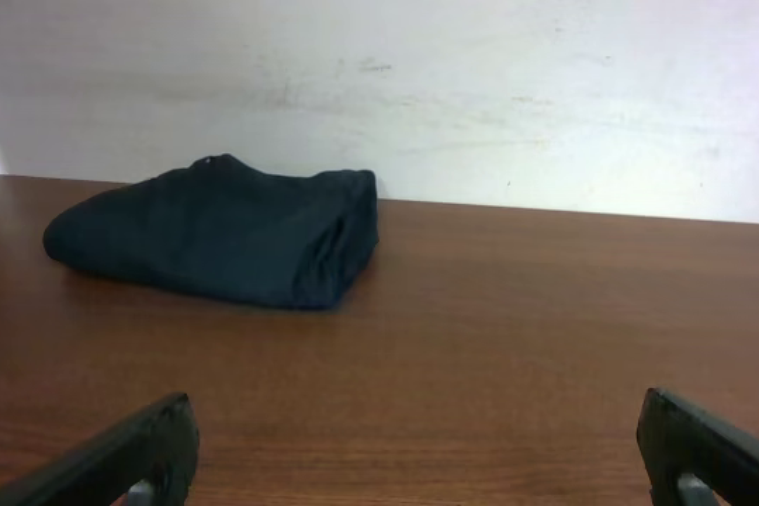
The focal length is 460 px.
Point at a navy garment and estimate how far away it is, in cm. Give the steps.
Location: (228, 232)
Opposite edges: (68, 210), (374, 244)
Apparent span = √((374 − 68)² + (244 − 210)²) = 308 px
True span ≈ 28.3 cm
Distance from the camera = focal length × true span / apparent span = 460 × 28.3 / 308 = 42.3 cm
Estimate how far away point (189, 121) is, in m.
0.582
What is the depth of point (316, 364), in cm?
34.4
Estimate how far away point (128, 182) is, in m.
0.622
